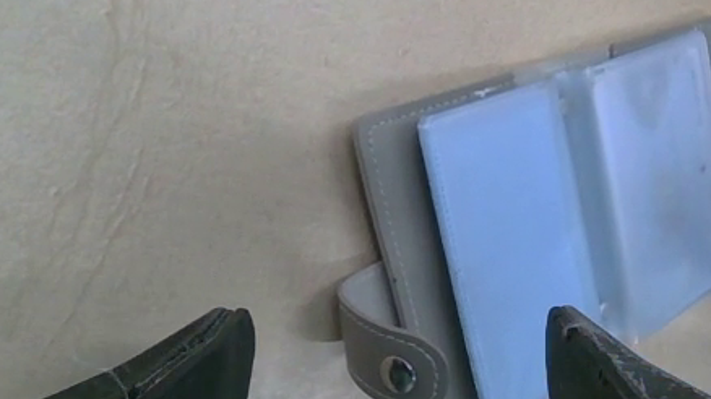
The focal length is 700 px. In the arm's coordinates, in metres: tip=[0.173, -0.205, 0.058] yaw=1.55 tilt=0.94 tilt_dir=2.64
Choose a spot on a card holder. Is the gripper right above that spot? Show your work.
Card holder: pixel (549, 175)
Going straight down, the gripper lands at: (320, 297)
Gap right in the image ~ 0.071 m
Gap up in the image ~ 0.032 m
Image right, in the arm's axes = (cos(yaw), sin(yaw)) = (cos(1.55), sin(1.55)) = (0.021, 1.000)
Image up, in the arm's axes = (-sin(yaw), cos(yaw)) = (-1.000, 0.021)
Move = gap right * image right + gap up * image up = 0.071 * (0.021, 1.000) + 0.032 * (-1.000, 0.021) = (-0.031, 0.072) m
Target = tip + move = (0.173, -0.205) + (-0.031, 0.072) = (0.142, -0.133) m
Length of the move = sqrt((-0.031)**2 + 0.072**2) = 0.078 m
Lined up (within 0.02 m)? 0.078 >= 0.02, so no
